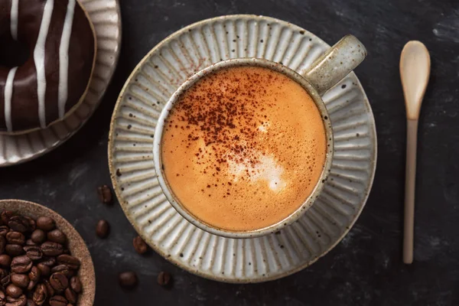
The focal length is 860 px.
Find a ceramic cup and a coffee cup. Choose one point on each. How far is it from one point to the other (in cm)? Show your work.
Ceramic cup: at (309, 83), depth ≈ 43.4 cm
Coffee cup: at (246, 165), depth ≈ 44.1 cm
Difference across the image ≈ 5.3 cm
Depth difference = 44.1 - 43.4 = 0.7 cm
Total distance = √(difference across the image² + depth difference²) = √(5.3² + 0.7²) = 5.3 cm
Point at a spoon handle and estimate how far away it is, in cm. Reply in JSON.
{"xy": [409, 189], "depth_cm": 52.6}
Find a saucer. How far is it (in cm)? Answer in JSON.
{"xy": [175, 226], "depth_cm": 49.2}
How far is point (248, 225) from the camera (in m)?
0.44
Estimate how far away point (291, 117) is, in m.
0.44
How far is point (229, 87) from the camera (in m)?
0.44
